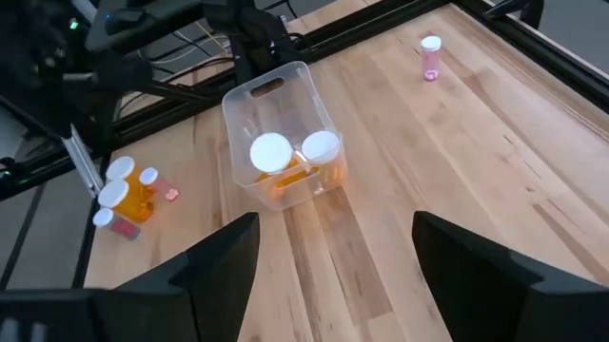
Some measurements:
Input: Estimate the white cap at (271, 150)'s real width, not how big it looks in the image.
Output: I'd put it at 4.5 cm.
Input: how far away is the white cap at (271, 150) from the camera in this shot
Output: That's 33.2 cm.
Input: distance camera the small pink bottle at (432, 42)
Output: 43.5 cm from the camera.
